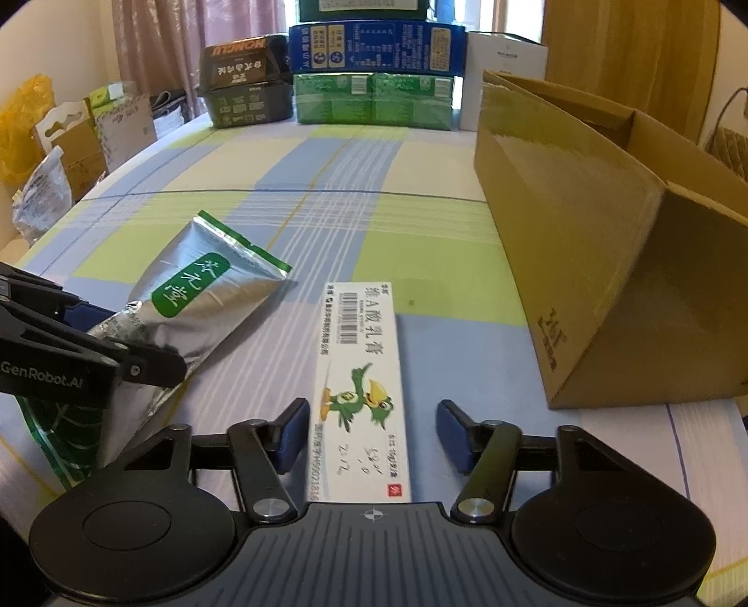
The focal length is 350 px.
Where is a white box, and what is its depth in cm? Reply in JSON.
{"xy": [356, 462], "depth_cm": 11.4}
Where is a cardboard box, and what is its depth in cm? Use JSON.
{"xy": [403, 47], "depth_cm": 41.1}
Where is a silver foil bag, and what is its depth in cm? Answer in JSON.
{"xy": [209, 279], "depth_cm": 18.9}
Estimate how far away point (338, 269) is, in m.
0.25
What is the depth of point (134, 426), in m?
0.14
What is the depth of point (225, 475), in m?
0.13
